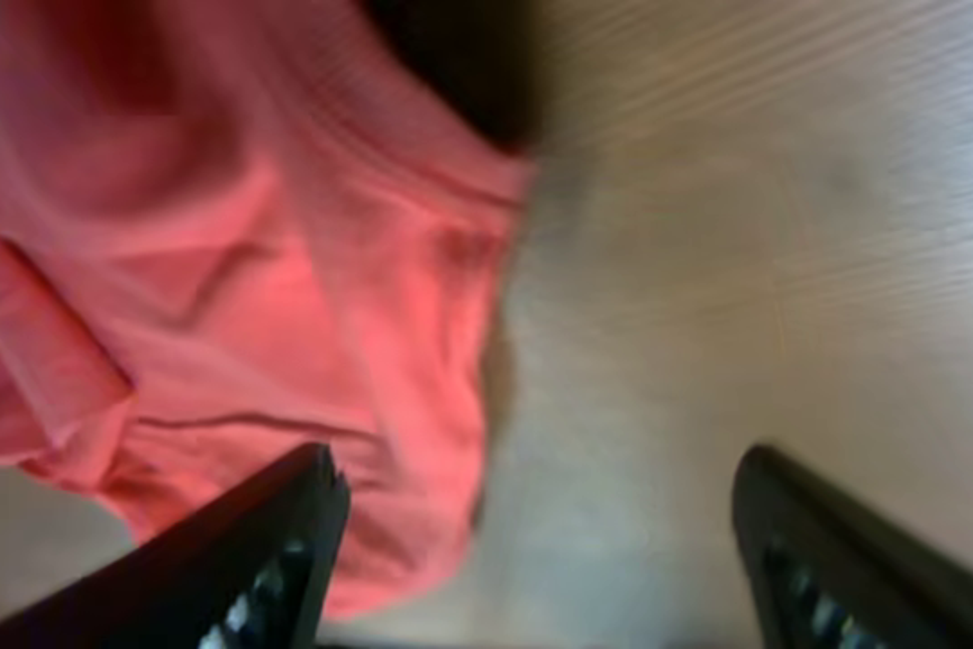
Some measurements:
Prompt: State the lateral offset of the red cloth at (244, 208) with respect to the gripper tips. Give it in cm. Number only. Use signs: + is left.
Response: +6.9

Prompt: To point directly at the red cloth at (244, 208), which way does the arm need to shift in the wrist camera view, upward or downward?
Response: up

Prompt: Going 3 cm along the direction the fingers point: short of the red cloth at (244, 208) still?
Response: yes

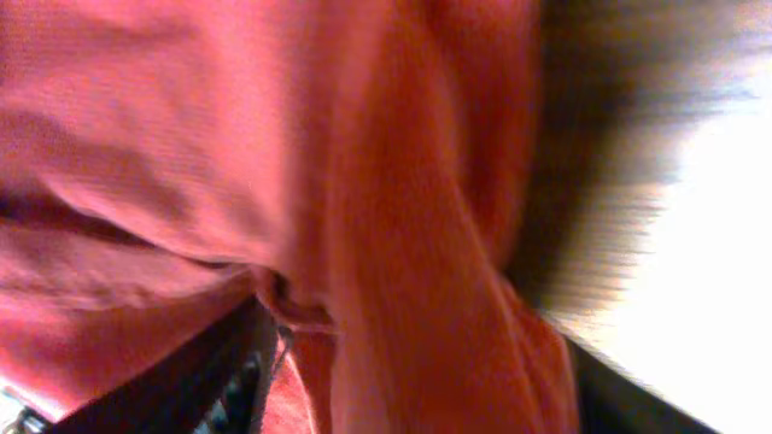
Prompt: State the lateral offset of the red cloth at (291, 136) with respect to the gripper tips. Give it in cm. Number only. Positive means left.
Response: +1.7

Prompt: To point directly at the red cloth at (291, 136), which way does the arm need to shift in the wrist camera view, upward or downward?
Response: up

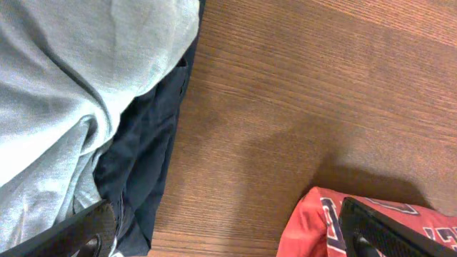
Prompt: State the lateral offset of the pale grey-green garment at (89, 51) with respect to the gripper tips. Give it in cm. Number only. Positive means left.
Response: +7.0

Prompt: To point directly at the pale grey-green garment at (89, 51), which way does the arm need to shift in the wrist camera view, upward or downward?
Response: up

